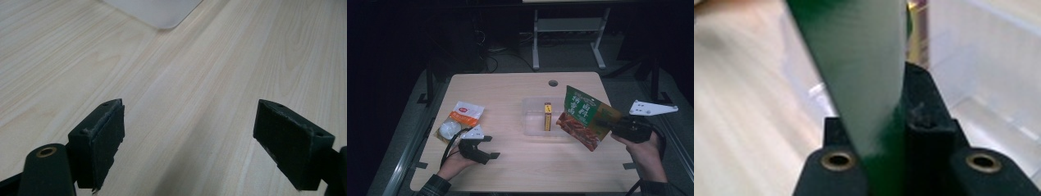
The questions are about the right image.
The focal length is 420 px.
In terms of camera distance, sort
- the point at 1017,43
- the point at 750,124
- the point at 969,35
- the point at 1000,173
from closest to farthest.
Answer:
the point at 1000,173, the point at 1017,43, the point at 969,35, the point at 750,124

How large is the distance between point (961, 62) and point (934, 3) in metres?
0.061

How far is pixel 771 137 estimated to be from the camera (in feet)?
1.223

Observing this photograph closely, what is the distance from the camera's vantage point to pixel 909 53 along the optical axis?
300 mm

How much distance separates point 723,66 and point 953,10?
0.828 ft

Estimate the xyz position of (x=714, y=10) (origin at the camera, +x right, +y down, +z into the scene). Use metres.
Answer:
(-0.202, -0.115, 0.530)

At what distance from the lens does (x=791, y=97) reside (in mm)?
405

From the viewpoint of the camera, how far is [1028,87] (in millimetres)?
334

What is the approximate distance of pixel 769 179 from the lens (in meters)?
0.342

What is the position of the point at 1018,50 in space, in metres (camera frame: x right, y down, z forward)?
(0.115, -0.036, 0.323)

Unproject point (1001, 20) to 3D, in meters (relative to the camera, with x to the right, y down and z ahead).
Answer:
(0.102, -0.060, 0.321)

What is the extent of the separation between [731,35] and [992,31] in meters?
0.304

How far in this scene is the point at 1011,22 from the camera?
12.41 inches

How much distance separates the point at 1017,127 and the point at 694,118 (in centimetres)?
29.4

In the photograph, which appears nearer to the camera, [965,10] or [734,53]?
[965,10]

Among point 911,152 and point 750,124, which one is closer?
point 911,152

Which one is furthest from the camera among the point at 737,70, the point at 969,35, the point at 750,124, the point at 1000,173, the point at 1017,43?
the point at 737,70

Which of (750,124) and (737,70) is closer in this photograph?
(750,124)

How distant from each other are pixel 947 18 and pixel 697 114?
0.254 m

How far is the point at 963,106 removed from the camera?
0.379 m

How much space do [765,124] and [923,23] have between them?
179mm

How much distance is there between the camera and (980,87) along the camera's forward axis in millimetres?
380

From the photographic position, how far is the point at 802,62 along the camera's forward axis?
379 millimetres
